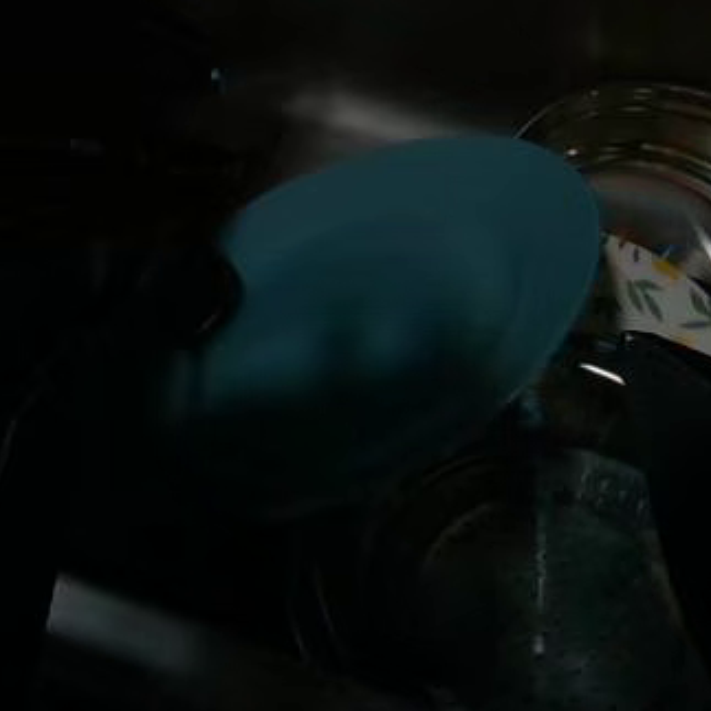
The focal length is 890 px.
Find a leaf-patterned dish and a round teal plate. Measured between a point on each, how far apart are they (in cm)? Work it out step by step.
Leaf-patterned dish: pixel (646, 293), depth ~ 36.7 cm
Round teal plate: pixel (417, 276), depth ~ 32.2 cm
Gap across the image ~ 10.3 cm
Depth gap = 36.7 - 32.2 = 4.5 cm
Distance = sqrt(gap across the image**2 + depth gap**2) = sqrt(10.3**2 + 4.5**2) = 11.2 cm
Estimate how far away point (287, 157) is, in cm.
48.3
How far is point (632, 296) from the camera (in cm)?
36.4
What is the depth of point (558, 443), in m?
0.308
